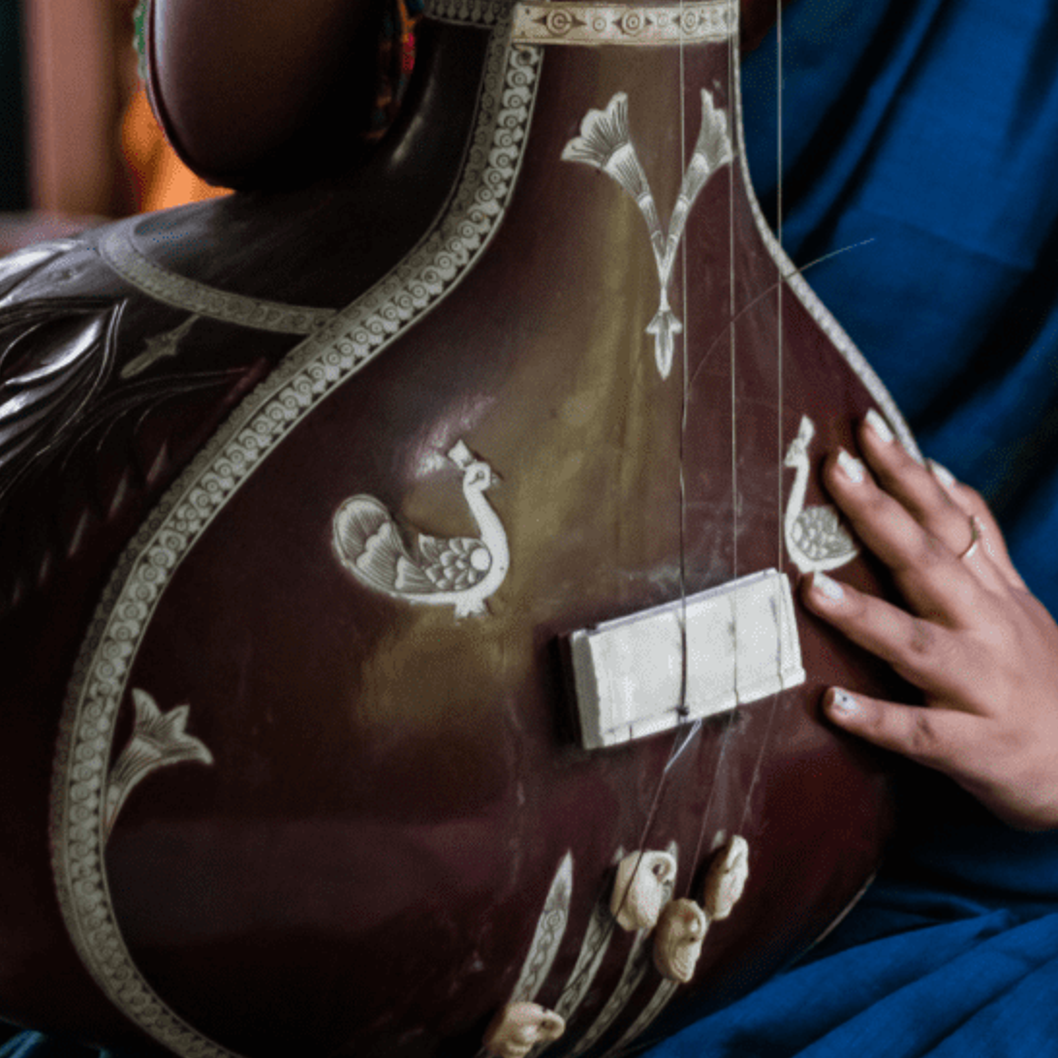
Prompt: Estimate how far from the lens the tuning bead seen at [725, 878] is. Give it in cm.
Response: Roughly 100.7 centimeters.

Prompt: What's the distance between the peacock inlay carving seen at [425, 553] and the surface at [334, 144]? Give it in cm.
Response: Roughly 23.2 centimeters.

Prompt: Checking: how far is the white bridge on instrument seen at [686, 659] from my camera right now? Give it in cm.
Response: Roughly 98.3 centimeters.

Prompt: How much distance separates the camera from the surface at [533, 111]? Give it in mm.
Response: Roughly 1018 millimeters.

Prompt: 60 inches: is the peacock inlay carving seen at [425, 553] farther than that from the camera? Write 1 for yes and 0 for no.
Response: 0

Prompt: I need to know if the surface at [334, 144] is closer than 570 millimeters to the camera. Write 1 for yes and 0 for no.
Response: 0

